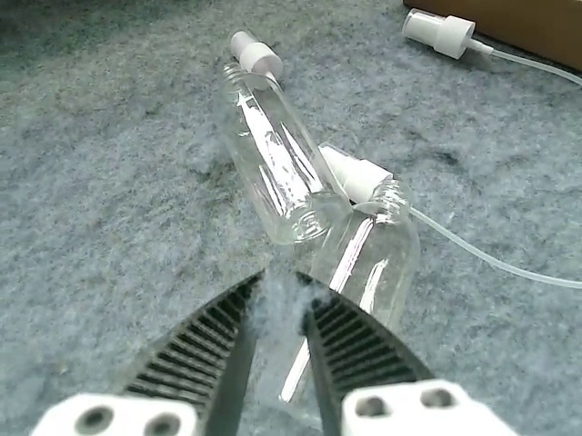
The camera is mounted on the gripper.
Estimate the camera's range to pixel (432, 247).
208 mm
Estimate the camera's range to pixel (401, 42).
279 mm
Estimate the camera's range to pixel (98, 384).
181 mm
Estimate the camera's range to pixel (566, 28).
244 mm
